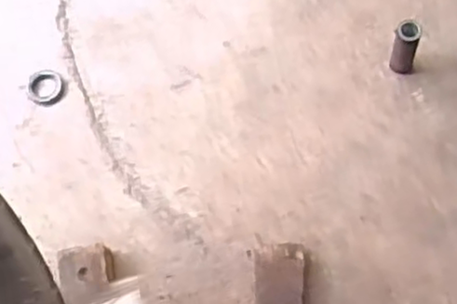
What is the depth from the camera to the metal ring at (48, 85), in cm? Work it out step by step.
Edges: (26, 87), (64, 87)
True size across the line of sight ≈ 3.0 cm
Apparent size = 64 - 26 = 38 px
Focal length ≈ 710 px
Depth = focal length * true size / apparent size = 710 * 3.0 / 38 = 56.1 cm
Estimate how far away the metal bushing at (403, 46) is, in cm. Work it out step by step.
Edges: (410, 19), (400, 74)
True size across the line of sight ≈ 4.2 cm
Apparent size = sqrt((410 - 400)^2 + (74 - 19)^2) = 56 px
Depth = focal length * true size / apparent size = 710 * 4.2 / 56 = 53.2 cm
